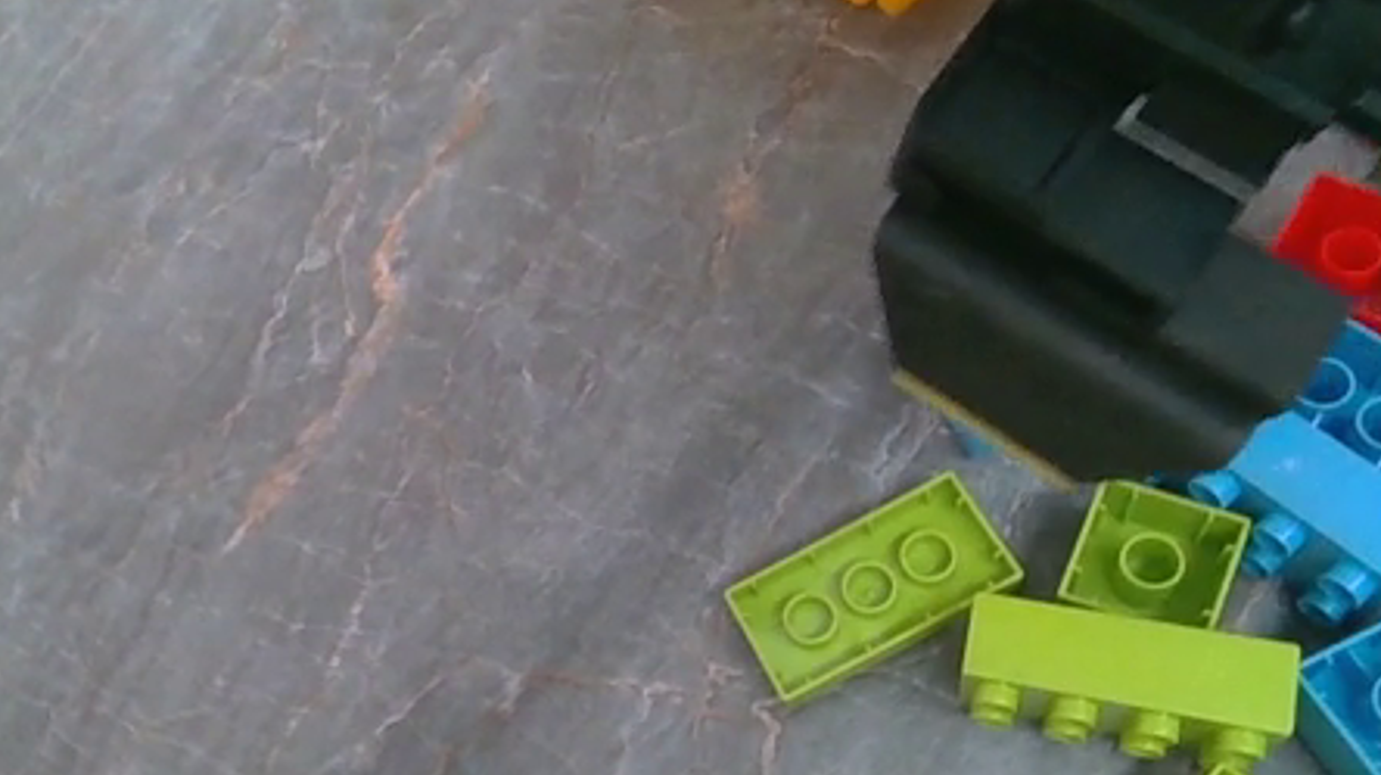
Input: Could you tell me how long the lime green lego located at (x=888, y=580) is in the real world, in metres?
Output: 0.064
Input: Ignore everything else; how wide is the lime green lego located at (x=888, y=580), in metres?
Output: 0.034
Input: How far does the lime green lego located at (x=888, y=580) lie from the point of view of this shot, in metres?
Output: 0.299
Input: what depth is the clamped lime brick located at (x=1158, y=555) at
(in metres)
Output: 0.276
